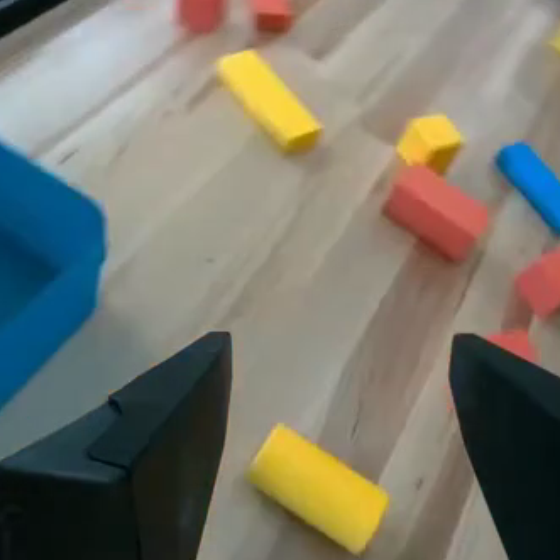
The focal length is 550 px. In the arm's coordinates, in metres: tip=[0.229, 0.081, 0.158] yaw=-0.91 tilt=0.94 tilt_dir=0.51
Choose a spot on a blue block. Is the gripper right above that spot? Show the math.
Blue block: pixel (525, 170)
Where the gripper would land: (247, 510)
Offset right in the image ~ 0.191 m
Offset up in the image ~ 0.236 m
Image right, in the arm's axes = (cos(yaw), sin(yaw)) = (cos(-0.91), sin(-0.91)) = (0.614, -0.790)
Image up, in the arm's axes = (-sin(yaw), cos(yaw)) = (0.790, 0.614)
Move = offset right * image right + offset up * image up = 0.191 * (0.614, -0.790) + 0.236 * (0.790, 0.614) = (0.304, -0.006) m
Goal = tip + move = (0.229, 0.081) + (0.304, -0.006) = (0.533, 0.075) m
Distance to move = sqrt(0.304**2 + (-0.006)**2) = 0.304 m
Lined up (within 0.02 m)? 0.304 >= 0.02, so no
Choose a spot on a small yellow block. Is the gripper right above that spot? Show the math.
Small yellow block: pixel (430, 141)
Where the gripper would land: (247, 510)
Offset right in the image ~ 0.110 m
Offset up in the image ~ 0.233 m
Image right, in the arm's axes = (cos(yaw), sin(yaw)) = (cos(-0.91), sin(-0.91)) = (0.614, -0.790)
Image up, in the arm's axes = (-sin(yaw), cos(yaw)) = (0.790, 0.614)
Move = offset right * image right + offset up * image up = 0.110 * (0.614, -0.790) + 0.233 * (0.790, 0.614) = (0.252, 0.056) m
Goal = tip + move = (0.229, 0.081) + (0.252, 0.056) = (0.481, 0.137) m
Distance to move = sqrt(0.252**2 + 0.056**2) = 0.258 m
Lined up (within 0.02 m)? 0.258 >= 0.02, so no
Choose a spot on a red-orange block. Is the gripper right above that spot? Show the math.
Red-orange block: pixel (430, 208)
Where the gripper would land: (247, 510)
Offset right in the image ~ 0.103 m
Offset up in the image ~ 0.175 m
Image right, in the arm's axes = (cos(yaw), sin(yaw)) = (cos(-0.91), sin(-0.91)) = (0.614, -0.790)
Image up, in the arm's axes = (-sin(yaw), cos(yaw)) = (0.790, 0.614)
Move = offset right * image right + offset up * image up = 0.103 * (0.614, -0.790) + 0.175 * (0.790, 0.614) = (0.201, 0.026) m
Goal = tip + move = (0.229, 0.081) + (0.201, 0.026) = (0.430, 0.107) m
Distance to move = sqrt(0.201**2 + 0.026**2) = 0.203 m
Lined up (within 0.02 m)? 0.203 >= 0.02, so no
